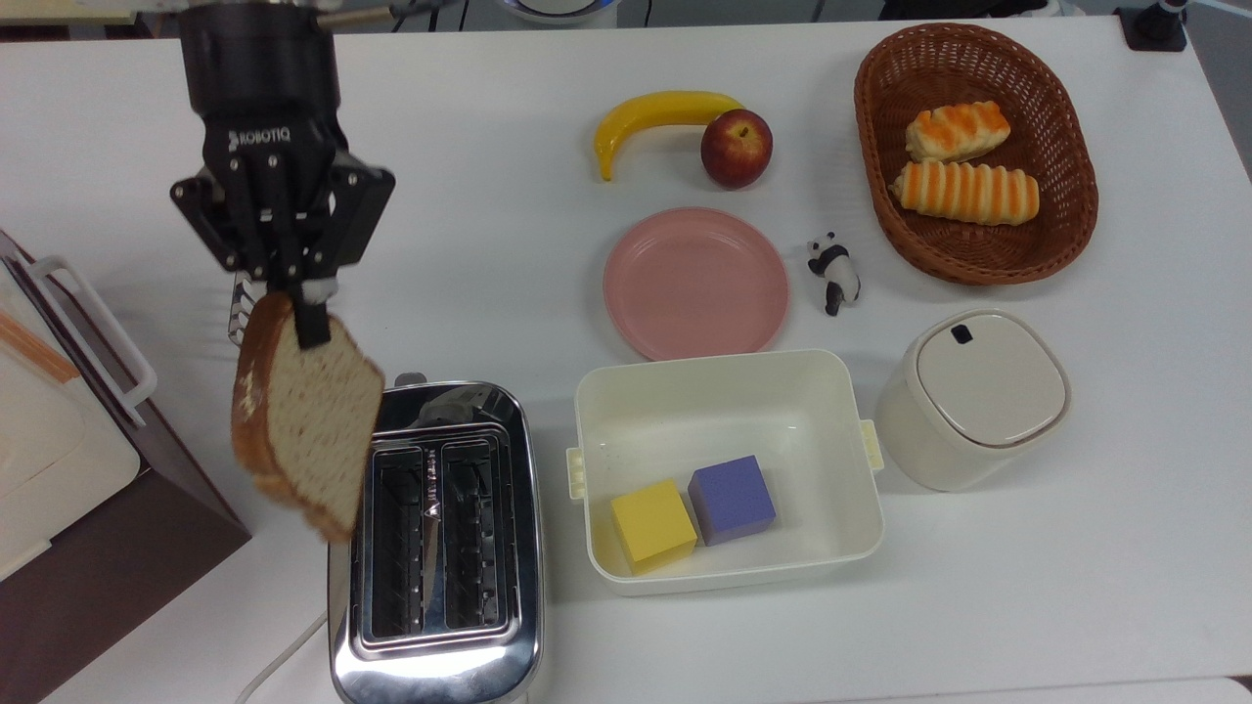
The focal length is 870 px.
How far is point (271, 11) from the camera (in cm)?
42.2
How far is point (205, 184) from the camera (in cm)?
48.0
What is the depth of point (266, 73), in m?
0.43
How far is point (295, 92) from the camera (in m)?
0.43
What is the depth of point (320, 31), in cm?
44.8
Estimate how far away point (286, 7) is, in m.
0.45
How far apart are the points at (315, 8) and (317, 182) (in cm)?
9.1
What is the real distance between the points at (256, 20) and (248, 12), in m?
0.005
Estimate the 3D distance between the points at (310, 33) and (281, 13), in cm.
1.7
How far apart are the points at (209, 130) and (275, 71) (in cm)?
6.5
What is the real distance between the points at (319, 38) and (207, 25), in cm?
5.1
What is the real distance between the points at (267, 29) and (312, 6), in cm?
3.5
